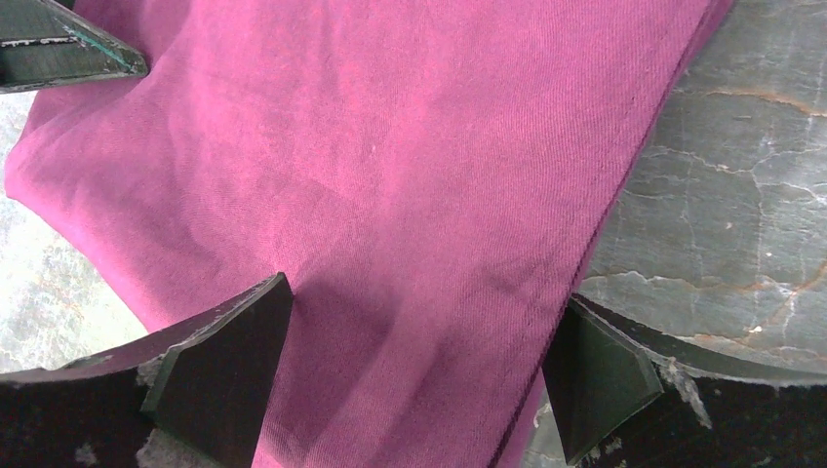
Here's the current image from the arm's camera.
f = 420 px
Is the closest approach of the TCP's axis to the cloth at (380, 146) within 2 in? Yes.
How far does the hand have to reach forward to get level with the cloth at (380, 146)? 2.2 in.
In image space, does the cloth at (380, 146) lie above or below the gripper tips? Above.
